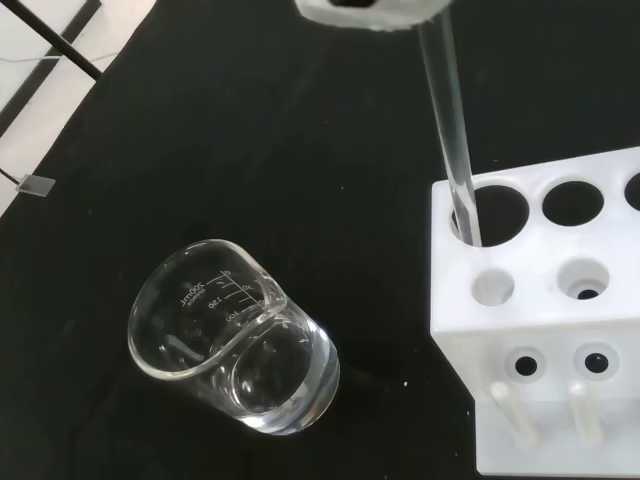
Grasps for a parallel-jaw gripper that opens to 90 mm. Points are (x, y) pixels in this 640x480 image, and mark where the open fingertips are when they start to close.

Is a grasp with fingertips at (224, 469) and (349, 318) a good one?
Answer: No

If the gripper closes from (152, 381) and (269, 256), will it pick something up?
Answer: Yes

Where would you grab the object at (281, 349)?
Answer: [[163, 409], [281, 256]]

